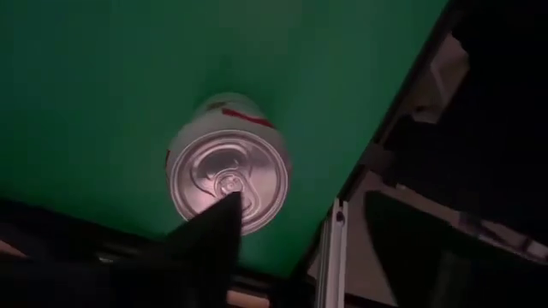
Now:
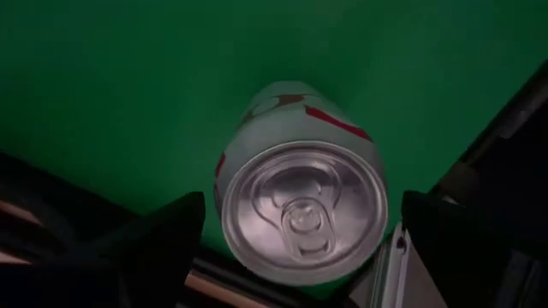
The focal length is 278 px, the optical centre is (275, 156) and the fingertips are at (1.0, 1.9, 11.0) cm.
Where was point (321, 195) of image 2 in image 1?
[239, 168]
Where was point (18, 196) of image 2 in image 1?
out of view
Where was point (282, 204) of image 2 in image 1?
[213, 176]
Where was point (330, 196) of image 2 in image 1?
[245, 168]
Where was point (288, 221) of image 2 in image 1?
[219, 188]
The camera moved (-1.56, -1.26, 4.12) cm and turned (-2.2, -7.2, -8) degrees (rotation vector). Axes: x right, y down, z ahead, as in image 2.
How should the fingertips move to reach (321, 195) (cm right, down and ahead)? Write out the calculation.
In image 1: (239, 168)
Lens distortion: small
Without the rotation = (239, 168) rotated by (2.2, 7.2, 8) degrees = (273, 155)
Disparity in x = 273 - 321 = -48 px
Pixels from centre = 273 - 275 = -2 px
Depth = (focal length × move right - pixels from centre × move ahead) / disparity = (278 × (-1.56) - (-2) × 4.12) / (-48) = (-433.68 - (-8.24)) / (-48) = -425.44 / (-48) = 8.9 cm
Right of the camera = (x - centre x) × depth / focal length = (321 - 275) × 8.9 / 278 = 1.5 cm
Down from the camera = (y - centre y) × depth / focal length = (195 - 156) × 8.9 / 278 = 1.2 cm
From the fingertips = (right, down, depth) - fingertips = (1.5, 1.2, 8.9) - (1.0, 1.9, 11.0) = (0.5, -0.7, -2.1) cm
Between the fingers? maybe
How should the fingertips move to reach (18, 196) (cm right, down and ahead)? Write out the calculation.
In image 1: out of view, so can't triangulate
Estimated depth ≈ 19.9 cm
Right of the camera ≈ -18.7 cm
Down from the camera ≈ 2.9 cm
From the fingertips = (right, down, depth) - fingertips = (-18.7, 2.9, 19.9) - (1.0, 1.9, 11.0) = (-19.7, 1.0, 8.9) cm
Between the fingers? no
